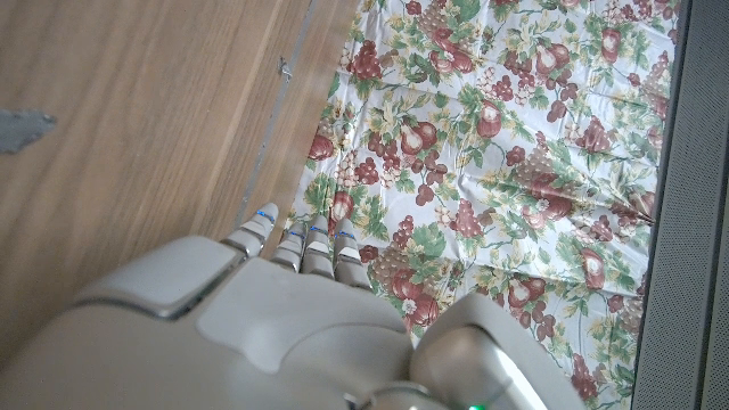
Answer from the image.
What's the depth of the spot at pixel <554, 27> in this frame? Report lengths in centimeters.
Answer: 62.3
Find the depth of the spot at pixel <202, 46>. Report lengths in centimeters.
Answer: 15.1
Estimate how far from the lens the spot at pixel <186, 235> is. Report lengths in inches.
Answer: 7.6
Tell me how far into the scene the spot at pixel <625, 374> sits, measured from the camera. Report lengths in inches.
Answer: 22.1
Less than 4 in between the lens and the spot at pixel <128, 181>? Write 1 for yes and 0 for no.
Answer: 0
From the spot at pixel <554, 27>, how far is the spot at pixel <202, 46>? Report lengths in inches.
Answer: 32.0
